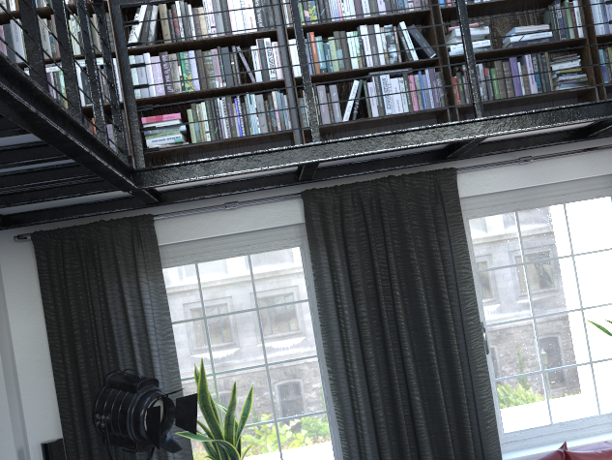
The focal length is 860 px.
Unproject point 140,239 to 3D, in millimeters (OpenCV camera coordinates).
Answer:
(-943, 56, 4970)

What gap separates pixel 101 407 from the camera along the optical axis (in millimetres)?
4247

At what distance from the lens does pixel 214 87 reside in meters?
4.87

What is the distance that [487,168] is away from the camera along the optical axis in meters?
5.19

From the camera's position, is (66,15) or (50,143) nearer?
(50,143)

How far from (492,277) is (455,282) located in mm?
369

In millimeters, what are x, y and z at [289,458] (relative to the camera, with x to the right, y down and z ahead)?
(-99, 1381, 5173)

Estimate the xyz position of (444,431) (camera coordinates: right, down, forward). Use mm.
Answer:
(808, 1177, 4950)

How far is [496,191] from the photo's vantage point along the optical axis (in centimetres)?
520

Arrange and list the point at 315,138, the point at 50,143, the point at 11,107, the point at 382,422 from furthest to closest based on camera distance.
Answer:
the point at 382,422, the point at 315,138, the point at 50,143, the point at 11,107

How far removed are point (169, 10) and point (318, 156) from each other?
137cm

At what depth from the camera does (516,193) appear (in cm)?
532

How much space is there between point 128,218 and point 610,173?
2971 millimetres

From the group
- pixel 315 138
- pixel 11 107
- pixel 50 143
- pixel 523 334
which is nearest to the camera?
pixel 11 107

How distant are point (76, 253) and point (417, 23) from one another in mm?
2418

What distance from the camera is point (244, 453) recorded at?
197 inches

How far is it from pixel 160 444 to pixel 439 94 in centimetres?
246

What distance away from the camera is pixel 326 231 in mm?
5015

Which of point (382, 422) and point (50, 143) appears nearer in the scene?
point (50, 143)

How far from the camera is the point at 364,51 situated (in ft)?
16.2

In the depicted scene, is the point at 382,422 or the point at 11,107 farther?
the point at 382,422

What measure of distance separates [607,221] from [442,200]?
3.79 ft

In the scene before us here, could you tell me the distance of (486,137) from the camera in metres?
4.27
